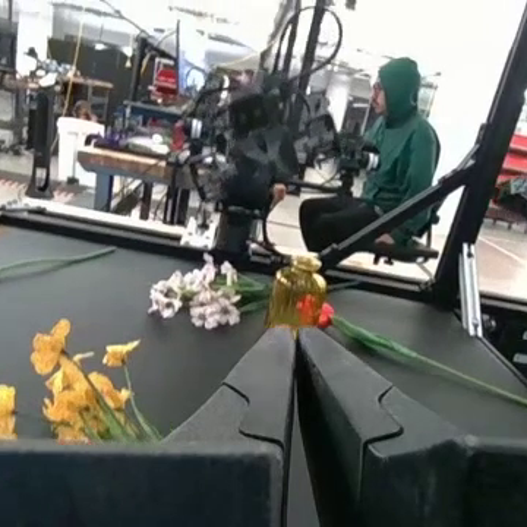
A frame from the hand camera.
(1) Would you need to slide right to line up with the yellow vase? (yes/no)
Solution: Yes.
(2) Does the end effector need a leftward or rightward shift to align with the bloom at (49, 344)?
Solution: Left.
(3) Would the hand remain short of the bloom at (49, 344) following a 7.1 centimetres forward move along its axis? (yes/no)
Solution: Yes.
(4) fingertips to the yellow vase, forward component along the gripper's axis only? Write numbers in words.
Solution: Thirty-seven centimetres.
